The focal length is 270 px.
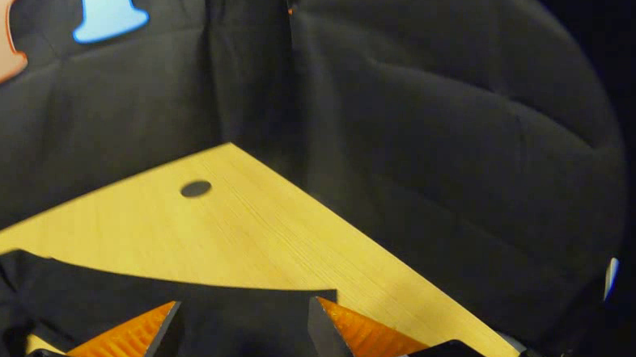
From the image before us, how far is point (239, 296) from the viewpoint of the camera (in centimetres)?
27.8

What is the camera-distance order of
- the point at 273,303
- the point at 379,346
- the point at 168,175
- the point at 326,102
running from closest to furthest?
the point at 379,346
the point at 273,303
the point at 168,175
the point at 326,102

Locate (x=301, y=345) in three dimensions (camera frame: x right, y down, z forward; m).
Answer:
(-0.004, 0.191, 0.225)

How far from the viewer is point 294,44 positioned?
714 millimetres

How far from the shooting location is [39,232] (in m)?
0.310

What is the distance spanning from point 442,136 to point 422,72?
17.5 centimetres

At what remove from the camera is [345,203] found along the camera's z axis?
2.834 feet

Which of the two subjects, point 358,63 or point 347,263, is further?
point 358,63

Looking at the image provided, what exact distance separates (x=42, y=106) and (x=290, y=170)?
2.566 ft

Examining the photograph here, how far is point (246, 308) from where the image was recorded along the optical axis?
0.262 meters

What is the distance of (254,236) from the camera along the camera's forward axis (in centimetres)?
38.1

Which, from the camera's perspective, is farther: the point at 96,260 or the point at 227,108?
the point at 227,108

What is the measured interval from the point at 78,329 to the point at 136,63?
1.887 ft

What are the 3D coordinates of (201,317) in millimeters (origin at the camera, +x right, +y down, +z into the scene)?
(-123, 178, 240)

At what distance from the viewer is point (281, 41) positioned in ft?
2.223

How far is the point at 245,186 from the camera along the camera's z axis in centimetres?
50.1

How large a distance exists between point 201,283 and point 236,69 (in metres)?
0.582

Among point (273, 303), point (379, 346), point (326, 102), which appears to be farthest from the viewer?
point (326, 102)

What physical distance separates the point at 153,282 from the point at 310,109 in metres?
0.679

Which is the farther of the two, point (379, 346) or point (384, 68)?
point (384, 68)

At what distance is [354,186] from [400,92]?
0.348m

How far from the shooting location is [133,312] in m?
0.224

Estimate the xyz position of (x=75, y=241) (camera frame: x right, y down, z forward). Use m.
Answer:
(-0.421, 0.113, 0.314)
